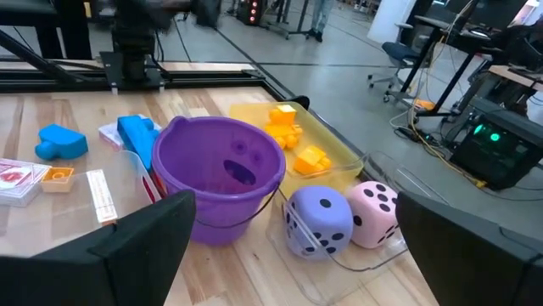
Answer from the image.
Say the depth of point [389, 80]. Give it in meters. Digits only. 3.766
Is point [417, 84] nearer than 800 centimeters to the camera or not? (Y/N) Y
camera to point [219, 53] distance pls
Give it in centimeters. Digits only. 359.1
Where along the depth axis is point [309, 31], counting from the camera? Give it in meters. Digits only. 5.204
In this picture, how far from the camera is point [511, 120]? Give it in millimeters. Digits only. 2283
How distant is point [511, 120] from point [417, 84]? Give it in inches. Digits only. 56.1
